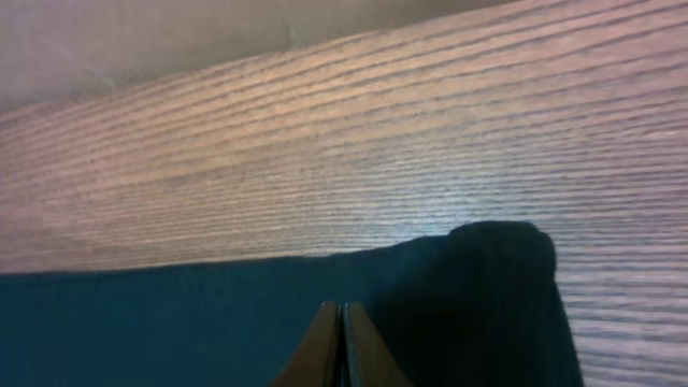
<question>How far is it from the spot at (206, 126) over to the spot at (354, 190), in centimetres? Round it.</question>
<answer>10 centimetres</answer>
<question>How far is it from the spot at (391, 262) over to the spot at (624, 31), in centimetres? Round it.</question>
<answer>15 centimetres</answer>
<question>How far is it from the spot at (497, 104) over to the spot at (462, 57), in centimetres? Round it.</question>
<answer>3 centimetres</answer>
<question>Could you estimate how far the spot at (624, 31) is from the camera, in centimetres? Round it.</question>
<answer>16 centimetres</answer>
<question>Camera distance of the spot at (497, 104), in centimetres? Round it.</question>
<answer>16 centimetres</answer>
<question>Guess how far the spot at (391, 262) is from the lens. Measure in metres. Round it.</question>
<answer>0.15 metres</answer>
